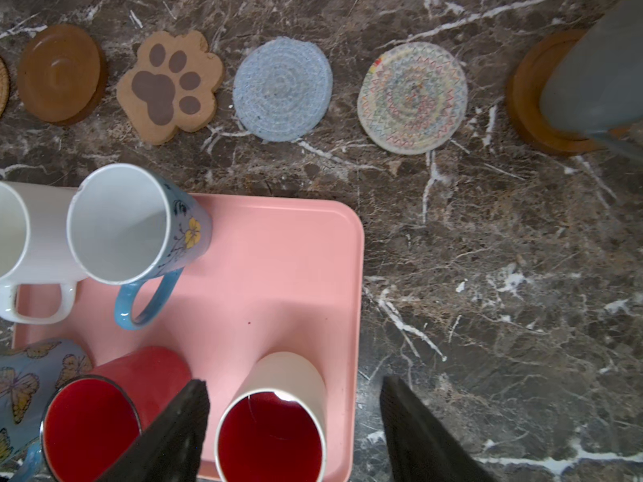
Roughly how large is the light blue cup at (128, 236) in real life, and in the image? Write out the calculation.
Physical size ~ 8.4 cm
Edges: (96, 279), (170, 182)
Size in the image = sqrt((170 - 96)**2 + (279 - 182)**2) = 122 px
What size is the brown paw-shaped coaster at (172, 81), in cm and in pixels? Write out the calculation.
Physical size ~ 12.0 cm
Edges: (125, 112), (217, 56)
Size in the image = sqrt((217 - 125)**2 + (112 - 56)**2) = 108 px
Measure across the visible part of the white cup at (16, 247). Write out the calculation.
Physical size ~ 11.3 cm
Edges: (10, 321), (23, 183)
Size in the image = sqrt((23 - 10)**2 + (321 - 183)**2) = 139 px
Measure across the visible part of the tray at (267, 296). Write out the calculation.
Physical size ~ 38.2 cm
Edges: (15, 327), (357, 344)
Size in the image = sqrt((357 - 15)**2 + (344 - 327)**2) = 342 px
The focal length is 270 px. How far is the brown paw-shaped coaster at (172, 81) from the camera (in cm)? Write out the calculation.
Distance = focal length * physical size / size in the image = 270 * 12.0 / 108 = 30.0 cm
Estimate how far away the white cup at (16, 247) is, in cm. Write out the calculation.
Distance = focal length * physical size / size in the image = 270 * 11.3 / 139 = 21.9 cm
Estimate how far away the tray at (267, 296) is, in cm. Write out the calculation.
Distance = focal length * physical size / size in the image = 270 * 38.2 / 342 = 30.2 cm
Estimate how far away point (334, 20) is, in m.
0.29
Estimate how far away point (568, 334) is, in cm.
25.3
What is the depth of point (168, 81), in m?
0.30
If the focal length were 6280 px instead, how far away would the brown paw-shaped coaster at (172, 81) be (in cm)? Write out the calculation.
Distance = focal length * physical size / size in the image = 6280 * 12.0 / 108 = 697.8 cm
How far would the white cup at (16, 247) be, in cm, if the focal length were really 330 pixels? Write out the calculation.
Distance = focal length * physical size / size in the image = 330 * 11.3 / 139 = 26.8 cm
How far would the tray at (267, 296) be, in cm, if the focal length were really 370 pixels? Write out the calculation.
Distance = focal length * physical size / size in the image = 370 * 38.2 / 342 = 41.3 cm
